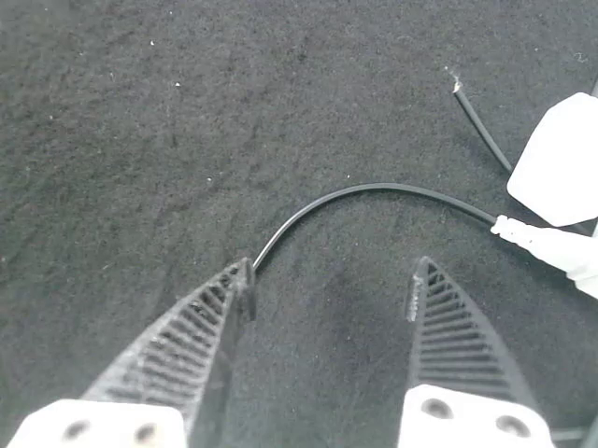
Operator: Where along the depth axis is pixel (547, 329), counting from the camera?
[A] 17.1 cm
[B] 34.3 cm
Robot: [A]
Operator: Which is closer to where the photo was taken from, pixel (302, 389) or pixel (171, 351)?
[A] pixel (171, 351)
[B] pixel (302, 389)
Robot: [A]
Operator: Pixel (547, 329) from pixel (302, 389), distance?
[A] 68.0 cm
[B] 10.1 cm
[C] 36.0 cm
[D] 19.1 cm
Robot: [B]
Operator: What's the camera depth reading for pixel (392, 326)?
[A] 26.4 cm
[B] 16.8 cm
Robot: [B]
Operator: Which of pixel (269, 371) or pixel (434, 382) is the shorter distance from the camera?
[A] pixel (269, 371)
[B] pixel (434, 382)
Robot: [B]
